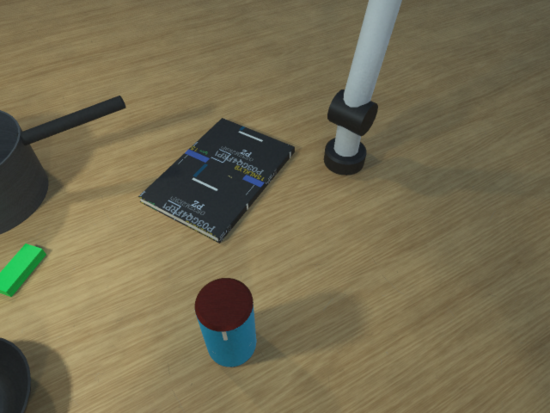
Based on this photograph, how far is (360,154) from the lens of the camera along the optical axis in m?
0.745

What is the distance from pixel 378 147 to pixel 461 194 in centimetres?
17.7

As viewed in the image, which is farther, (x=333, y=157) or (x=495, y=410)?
(x=333, y=157)

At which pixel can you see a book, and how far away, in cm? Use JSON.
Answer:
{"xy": [217, 178], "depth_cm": 73.4}

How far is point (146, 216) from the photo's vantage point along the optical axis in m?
0.697

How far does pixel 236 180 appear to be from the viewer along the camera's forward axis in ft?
2.399

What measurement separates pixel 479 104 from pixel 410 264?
0.468 metres

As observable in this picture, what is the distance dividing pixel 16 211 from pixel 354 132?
56.5 centimetres

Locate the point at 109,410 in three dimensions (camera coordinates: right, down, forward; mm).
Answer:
(-202, 249, 505)

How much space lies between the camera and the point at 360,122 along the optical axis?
2.164 feet

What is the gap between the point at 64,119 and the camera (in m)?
0.661

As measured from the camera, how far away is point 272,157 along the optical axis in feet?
2.524

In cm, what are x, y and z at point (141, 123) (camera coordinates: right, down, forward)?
(-27.6, -17.1, 85.2)

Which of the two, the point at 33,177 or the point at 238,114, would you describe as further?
the point at 238,114

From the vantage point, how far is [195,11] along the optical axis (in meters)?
1.166

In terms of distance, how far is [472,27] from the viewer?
3.645 ft

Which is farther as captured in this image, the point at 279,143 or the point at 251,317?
the point at 279,143

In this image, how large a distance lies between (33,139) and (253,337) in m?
0.472
